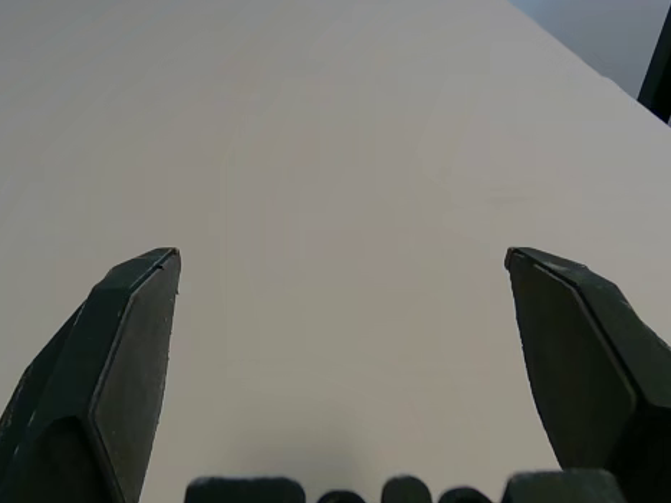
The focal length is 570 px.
Between the surface at (82,380) and the surface at (328,295), how much farther out is the latter? A rough figure will do. Use a full sentence.
Subtracting the depth of the surface at (82,380) from that of the surface at (328,295) gives 7 inches.
Distance from the surface at (82,380) to the surface at (82,138)? A rough figure will do. Use a full sentence.
The real-world distance between the surface at (82,138) and the surface at (82,380) is approximately 14 inches.
Estimate how far the surface at (328,295) lies from the surface at (61,499) in the physical scene. A rough figure will do. Use a full sentence.
The distance of the surface at (61,499) from the surface at (328,295) is about 8 inches.
Estimate depth: the surface at (82,138). A rough figure will do. Use a full sentence.
In camera coordinates, the surface at (82,138) has a depth of 15 inches.
